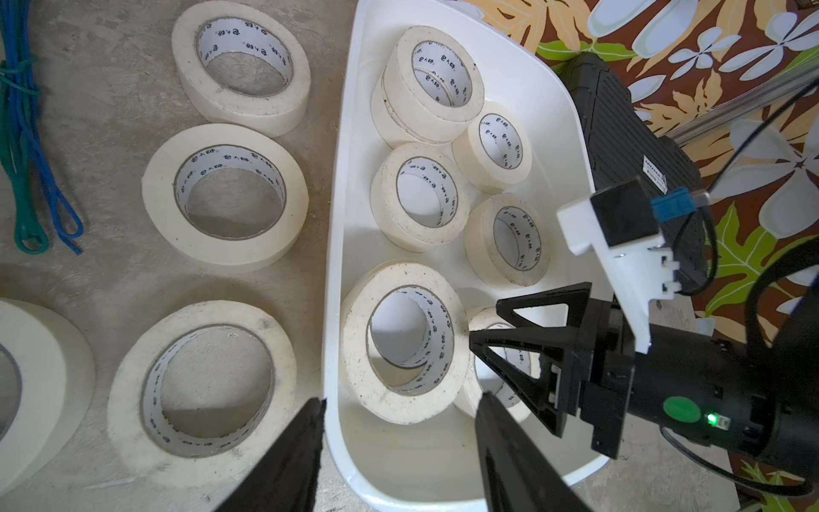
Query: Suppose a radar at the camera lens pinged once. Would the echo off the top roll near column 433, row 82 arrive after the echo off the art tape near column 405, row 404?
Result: yes
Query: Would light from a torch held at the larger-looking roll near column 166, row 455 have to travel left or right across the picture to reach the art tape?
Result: right
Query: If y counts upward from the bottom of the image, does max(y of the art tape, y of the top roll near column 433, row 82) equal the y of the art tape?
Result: no
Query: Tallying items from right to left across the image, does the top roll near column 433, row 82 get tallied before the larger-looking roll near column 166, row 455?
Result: yes
